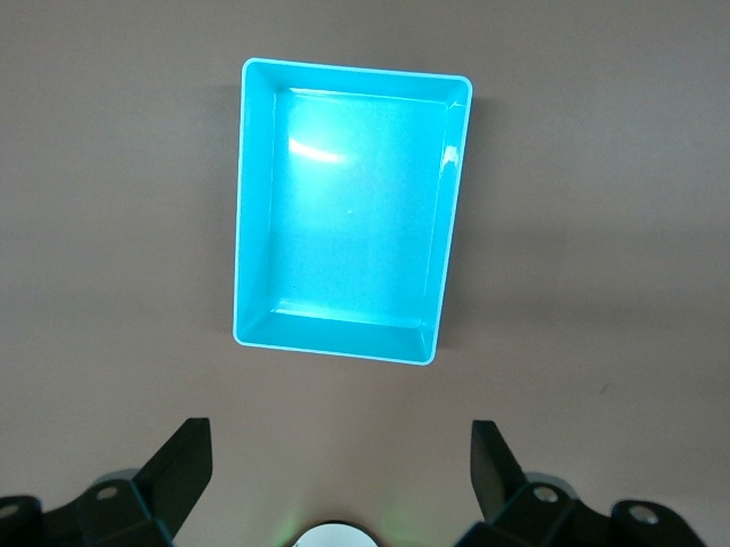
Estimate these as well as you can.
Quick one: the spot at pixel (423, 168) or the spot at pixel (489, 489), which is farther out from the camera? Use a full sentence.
Between the spot at pixel (489, 489) and the spot at pixel (423, 168), the object deeper in the scene is the spot at pixel (423, 168).
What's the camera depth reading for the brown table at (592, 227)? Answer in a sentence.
The camera's distance to the brown table at (592, 227) comes out to 57.7 cm.
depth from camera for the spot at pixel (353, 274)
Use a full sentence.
The estimated depth of the spot at pixel (353, 274) from the camera is 60.6 cm.
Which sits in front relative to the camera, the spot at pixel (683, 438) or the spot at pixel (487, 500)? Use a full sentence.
Of the two, the spot at pixel (683, 438) and the spot at pixel (487, 500), the one nearest the camera is the spot at pixel (487, 500).
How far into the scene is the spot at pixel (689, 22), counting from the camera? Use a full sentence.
The spot at pixel (689, 22) lies at roughly 51.8 cm from the camera.
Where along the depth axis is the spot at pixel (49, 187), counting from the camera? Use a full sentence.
The estimated depth of the spot at pixel (49, 187) from the camera is 59.7 cm.
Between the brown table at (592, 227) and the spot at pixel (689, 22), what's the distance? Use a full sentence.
Between the brown table at (592, 227) and the spot at pixel (689, 22), the distance is 25.6 cm.
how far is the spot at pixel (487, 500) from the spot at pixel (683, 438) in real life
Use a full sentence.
The segment joining the spot at pixel (683, 438) and the spot at pixel (487, 500) has a length of 68.8 cm.
